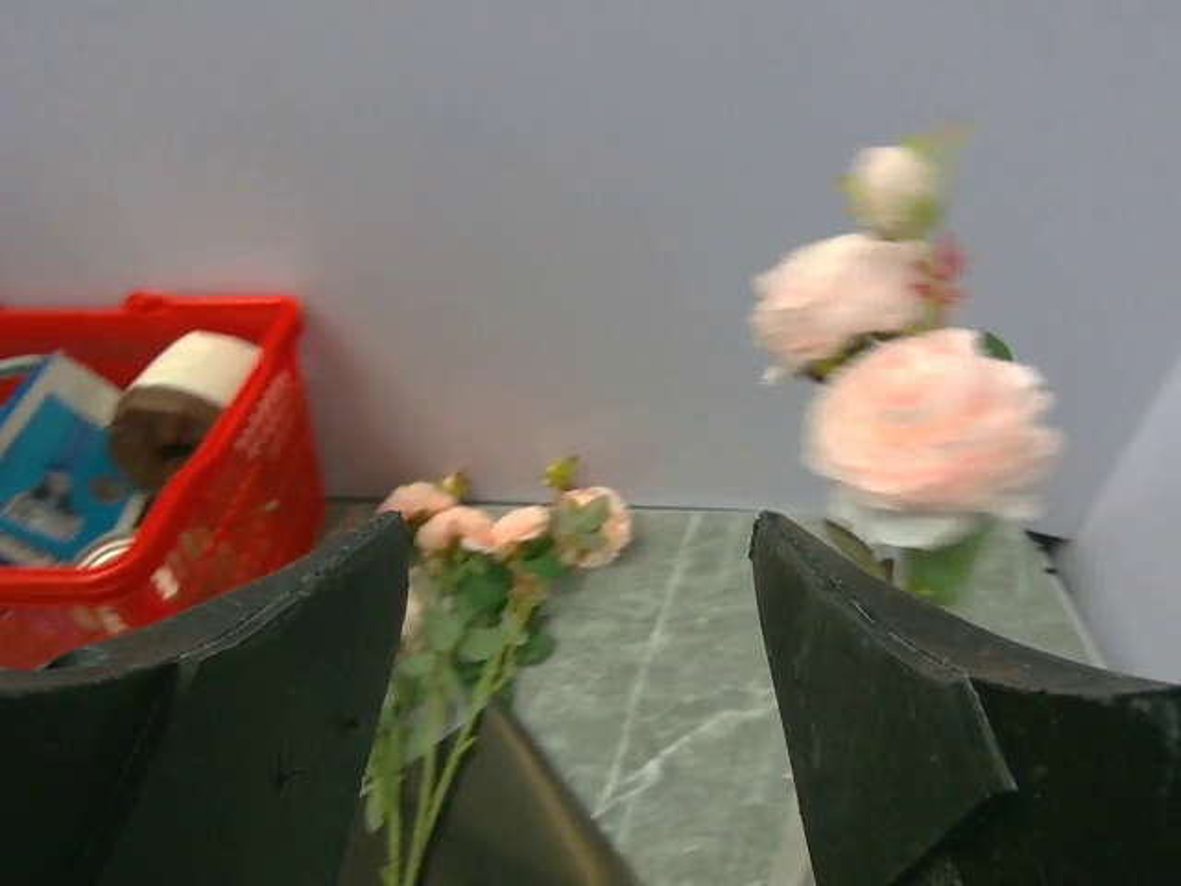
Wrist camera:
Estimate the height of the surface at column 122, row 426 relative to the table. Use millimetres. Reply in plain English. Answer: Measured up from the table, the surface at column 122, row 426 is at 204 mm.
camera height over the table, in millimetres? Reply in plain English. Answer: The lens's height over the table is 544 mm.
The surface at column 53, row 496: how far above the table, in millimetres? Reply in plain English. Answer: Measured up from the table, the surface at column 53, row 496 is at 178 mm.
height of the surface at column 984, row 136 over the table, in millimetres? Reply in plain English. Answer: Measured up from the table, the surface at column 984, row 136 is at 379 mm.
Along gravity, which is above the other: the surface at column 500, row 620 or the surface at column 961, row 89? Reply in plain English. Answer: The one that's higher is the surface at column 961, row 89.
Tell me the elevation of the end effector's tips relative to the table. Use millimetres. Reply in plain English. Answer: The fingertips are 434 mm off the table.
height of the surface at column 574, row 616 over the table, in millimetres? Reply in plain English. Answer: Measured up from the table, the surface at column 574, row 616 is at 0 mm.
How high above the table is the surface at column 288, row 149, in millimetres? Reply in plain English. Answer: The surface at column 288, row 149 is 363 mm above the table.
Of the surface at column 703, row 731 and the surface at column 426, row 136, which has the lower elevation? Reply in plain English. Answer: The one that's lower is the surface at column 703, row 731.
